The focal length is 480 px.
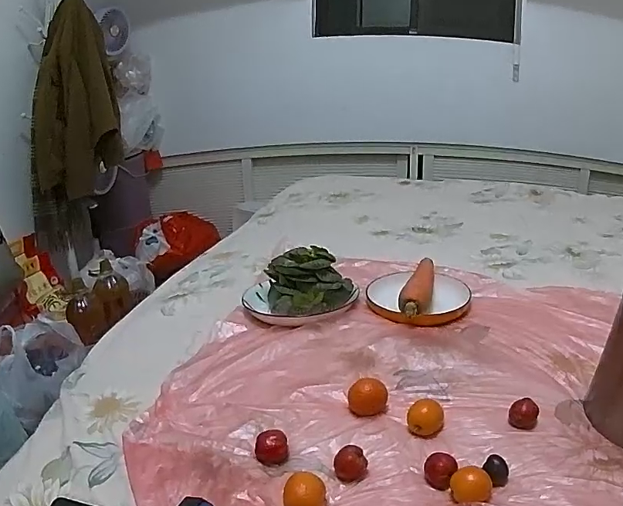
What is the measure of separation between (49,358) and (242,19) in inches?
66.27

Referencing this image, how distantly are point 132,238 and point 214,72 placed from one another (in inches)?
34.60

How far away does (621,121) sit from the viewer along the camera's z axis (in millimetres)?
1874

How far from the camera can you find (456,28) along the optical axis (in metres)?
1.997

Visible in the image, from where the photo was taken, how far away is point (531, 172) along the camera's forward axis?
2.075m

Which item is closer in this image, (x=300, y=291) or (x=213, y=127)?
(x=300, y=291)

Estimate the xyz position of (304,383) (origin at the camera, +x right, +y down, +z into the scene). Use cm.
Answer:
(-1.0, 15.5, 55.6)

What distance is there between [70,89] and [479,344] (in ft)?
5.781

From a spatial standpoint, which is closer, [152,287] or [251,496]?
[251,496]

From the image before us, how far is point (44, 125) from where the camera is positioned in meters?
1.616

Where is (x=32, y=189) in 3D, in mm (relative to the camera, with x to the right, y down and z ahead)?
(-1198, -335, 1773)

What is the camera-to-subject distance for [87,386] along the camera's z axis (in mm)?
610

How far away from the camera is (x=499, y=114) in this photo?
79.67 inches

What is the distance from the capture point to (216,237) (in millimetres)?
2336

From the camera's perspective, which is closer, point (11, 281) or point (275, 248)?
point (275, 248)

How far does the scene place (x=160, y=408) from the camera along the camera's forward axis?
0.532m

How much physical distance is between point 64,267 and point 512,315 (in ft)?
6.077

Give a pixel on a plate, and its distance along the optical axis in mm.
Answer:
(450, 296), 758 mm
